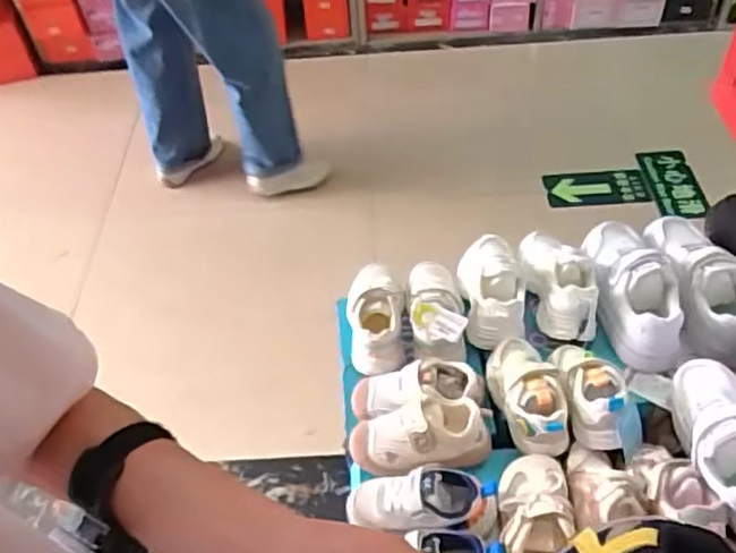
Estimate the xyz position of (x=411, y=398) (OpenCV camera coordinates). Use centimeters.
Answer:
(5.5, 15.2, 86.6)

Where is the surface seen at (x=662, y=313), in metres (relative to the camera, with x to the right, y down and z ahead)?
(0.385, 0.048, 0.904)

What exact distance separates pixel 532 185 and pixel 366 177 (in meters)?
0.50

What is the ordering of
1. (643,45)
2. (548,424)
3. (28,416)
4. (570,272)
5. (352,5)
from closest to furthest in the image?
1. (28,416)
2. (548,424)
3. (570,272)
4. (643,45)
5. (352,5)

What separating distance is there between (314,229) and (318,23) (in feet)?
3.47

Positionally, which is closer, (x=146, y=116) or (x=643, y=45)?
(x=146, y=116)

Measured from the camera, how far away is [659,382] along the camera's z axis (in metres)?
0.90

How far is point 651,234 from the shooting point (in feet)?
3.33

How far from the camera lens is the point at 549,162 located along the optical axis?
2266 mm

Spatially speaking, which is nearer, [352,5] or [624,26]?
[624,26]

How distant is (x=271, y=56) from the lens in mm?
1820

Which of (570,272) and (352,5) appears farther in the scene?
(352,5)

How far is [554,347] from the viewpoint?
948 mm

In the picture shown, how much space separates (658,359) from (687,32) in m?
1.85

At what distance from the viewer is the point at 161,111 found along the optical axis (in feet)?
6.89

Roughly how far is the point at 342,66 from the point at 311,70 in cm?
12.6

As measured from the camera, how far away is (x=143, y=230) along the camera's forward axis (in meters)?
2.31

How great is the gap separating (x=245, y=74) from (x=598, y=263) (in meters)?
1.22

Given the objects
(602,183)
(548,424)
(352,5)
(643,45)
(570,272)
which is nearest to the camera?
(548,424)

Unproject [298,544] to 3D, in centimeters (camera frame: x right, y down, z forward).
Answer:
(-3.3, 12.8, 33.2)

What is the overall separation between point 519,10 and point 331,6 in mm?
719

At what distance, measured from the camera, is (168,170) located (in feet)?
7.45

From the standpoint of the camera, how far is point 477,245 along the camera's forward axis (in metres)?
1.03
